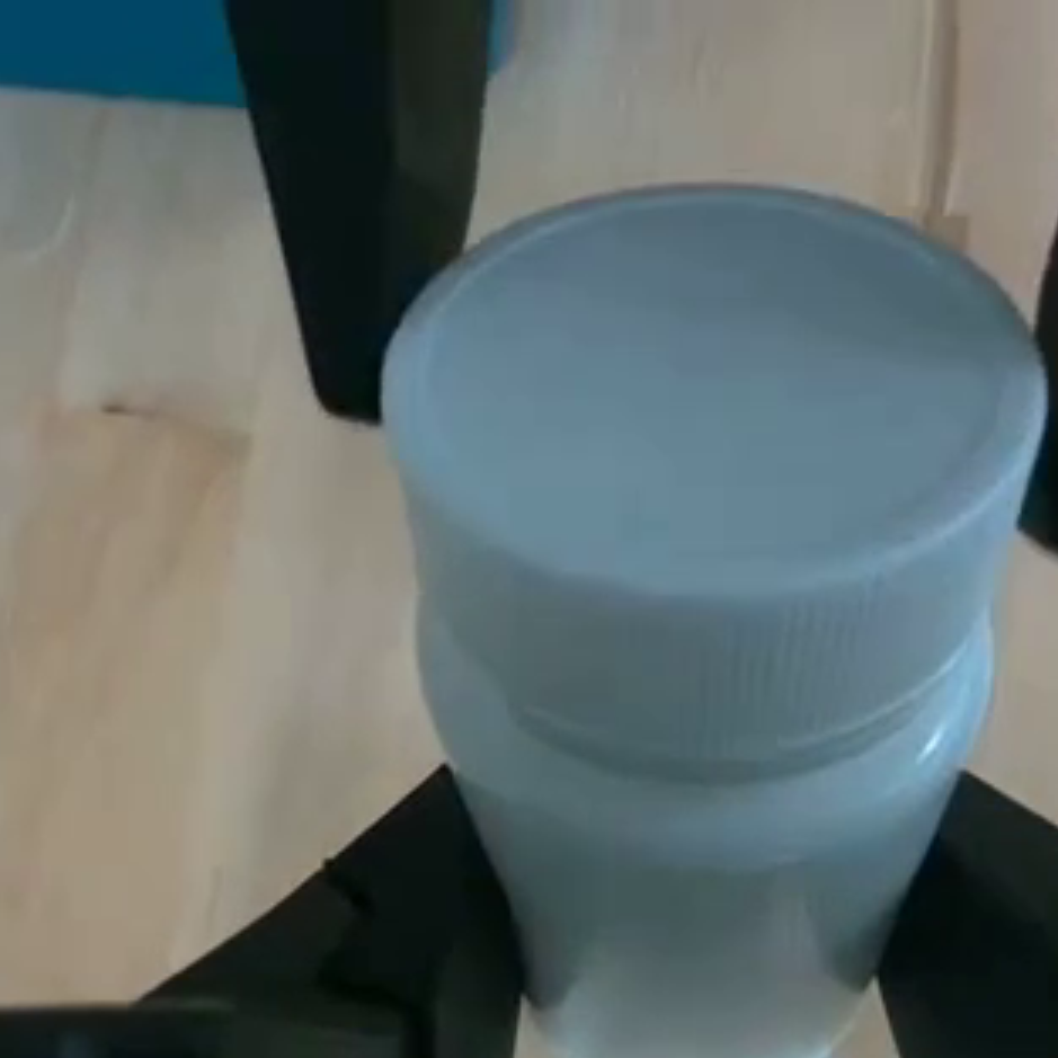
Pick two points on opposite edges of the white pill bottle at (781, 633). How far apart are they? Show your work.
Real size ≈ 3.5 cm
Edges: (423, 684), (988, 604)
Apparent size = √((988 − 423)² + (684 − 604)²) = 571 px
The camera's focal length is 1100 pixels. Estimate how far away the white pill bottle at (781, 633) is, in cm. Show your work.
Distance from the camera = focal length × real size ÷ apparent size = 1100 × 3.5 ÷ 571 = 6.7 cm
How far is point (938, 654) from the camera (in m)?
0.062
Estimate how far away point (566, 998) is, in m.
0.087
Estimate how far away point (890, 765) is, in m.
0.066
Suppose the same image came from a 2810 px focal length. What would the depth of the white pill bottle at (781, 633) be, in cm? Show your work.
Distance from the camera = focal length × real size ÷ apparent size = 2810 × 3.5 ÷ 571 = 17.2 cm
